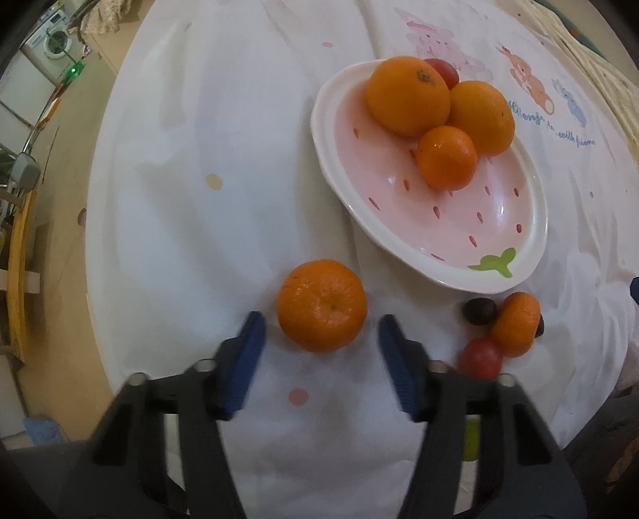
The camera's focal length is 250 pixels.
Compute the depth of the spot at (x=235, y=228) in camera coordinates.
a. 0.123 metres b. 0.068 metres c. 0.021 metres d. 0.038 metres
a
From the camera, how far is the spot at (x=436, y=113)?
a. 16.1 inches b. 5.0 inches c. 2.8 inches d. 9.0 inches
b
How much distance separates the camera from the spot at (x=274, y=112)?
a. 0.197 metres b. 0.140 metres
b
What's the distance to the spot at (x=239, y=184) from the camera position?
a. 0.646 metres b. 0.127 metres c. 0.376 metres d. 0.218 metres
b
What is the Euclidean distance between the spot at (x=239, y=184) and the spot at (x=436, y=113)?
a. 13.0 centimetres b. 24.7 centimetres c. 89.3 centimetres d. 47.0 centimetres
a
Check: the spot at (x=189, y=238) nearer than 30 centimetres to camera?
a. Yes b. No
a
